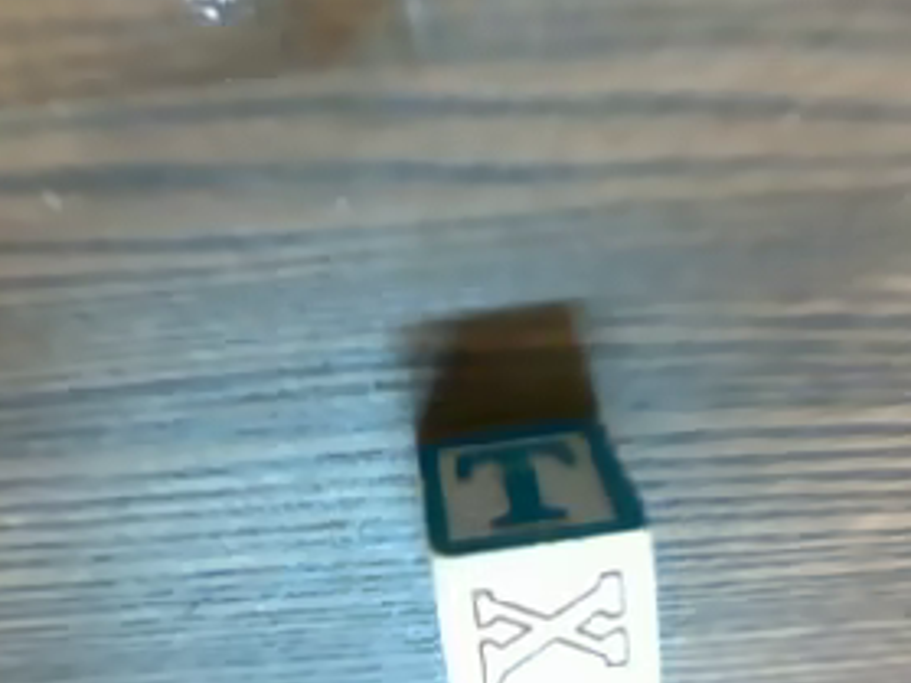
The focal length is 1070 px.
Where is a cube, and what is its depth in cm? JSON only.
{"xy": [546, 570], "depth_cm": 14.0}
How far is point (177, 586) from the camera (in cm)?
17.5
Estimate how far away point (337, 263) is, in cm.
15.6
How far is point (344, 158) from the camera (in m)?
0.150
